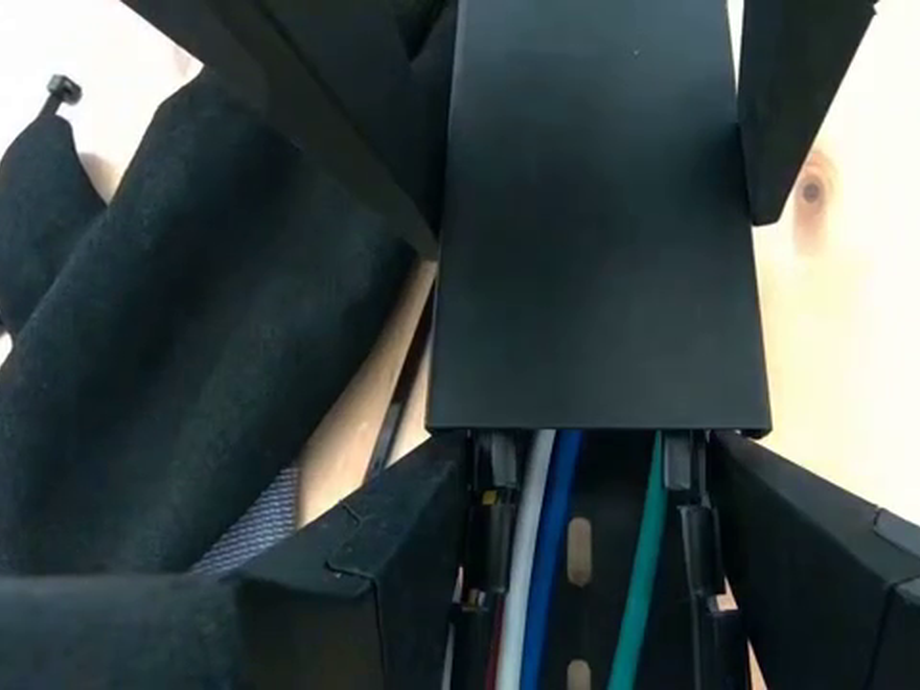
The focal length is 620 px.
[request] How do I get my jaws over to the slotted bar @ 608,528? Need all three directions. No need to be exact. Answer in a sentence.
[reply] Head 0 cm to the right, 2 cm down and 1 cm forward.
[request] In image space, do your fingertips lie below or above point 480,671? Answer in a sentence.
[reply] The fingertips appear above point 480,671 in the photo.
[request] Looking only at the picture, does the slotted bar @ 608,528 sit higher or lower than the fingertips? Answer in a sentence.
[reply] The slotted bar @ 608,528 is lower in the picture.
